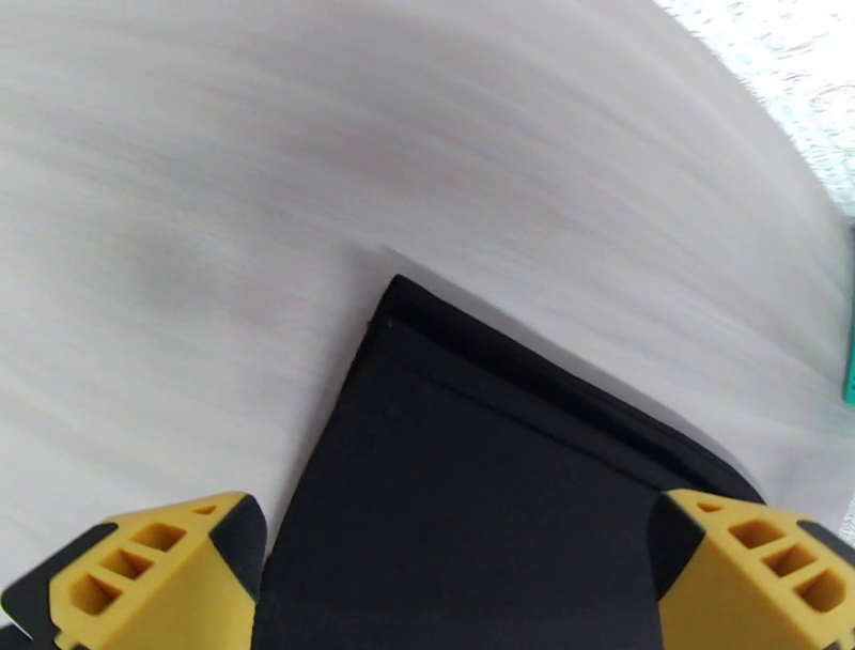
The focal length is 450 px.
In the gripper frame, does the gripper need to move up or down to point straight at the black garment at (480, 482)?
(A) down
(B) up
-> (A)
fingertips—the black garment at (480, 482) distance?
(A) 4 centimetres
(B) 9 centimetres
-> (B)
